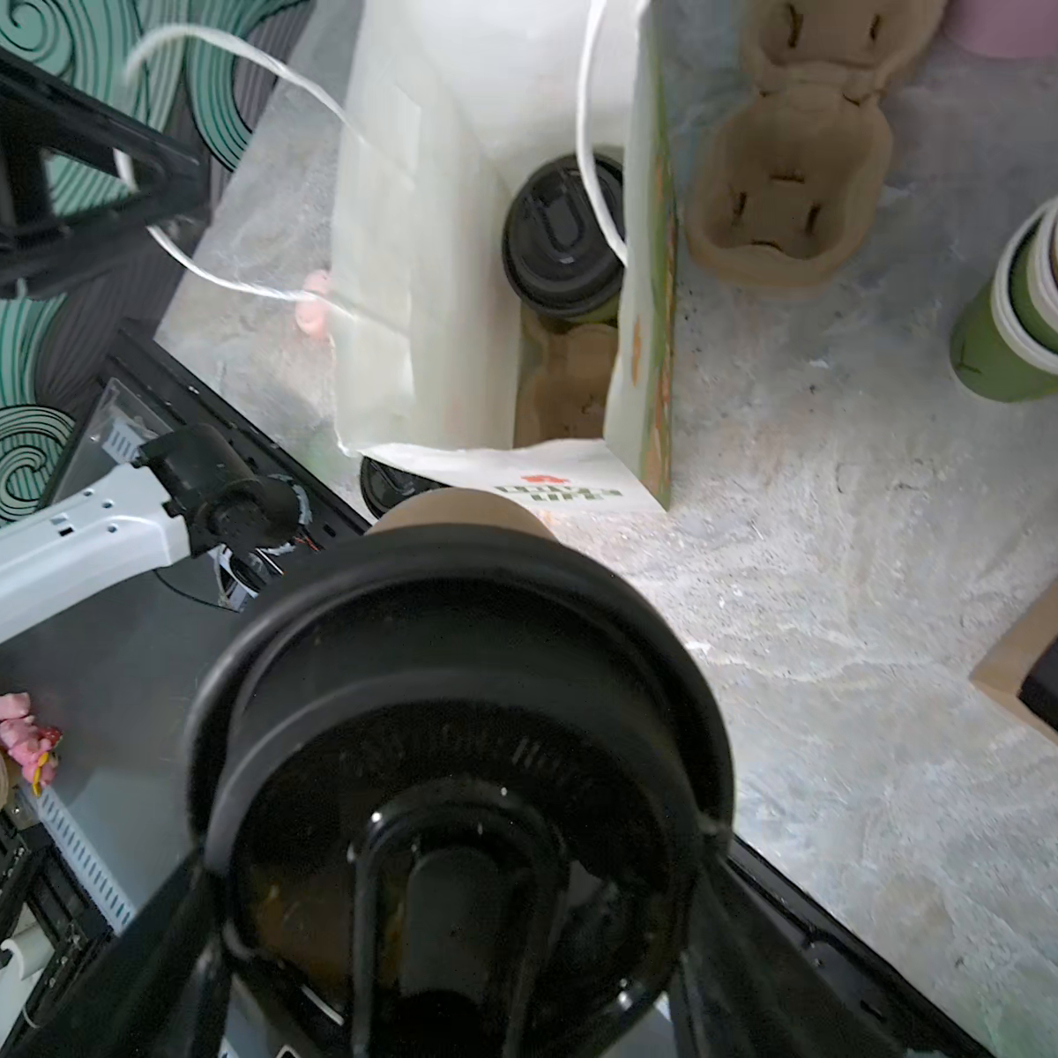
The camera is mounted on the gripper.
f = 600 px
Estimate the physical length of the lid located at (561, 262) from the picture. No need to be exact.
81 mm
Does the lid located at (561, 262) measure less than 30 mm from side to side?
no
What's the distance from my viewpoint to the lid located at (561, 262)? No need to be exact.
353 mm
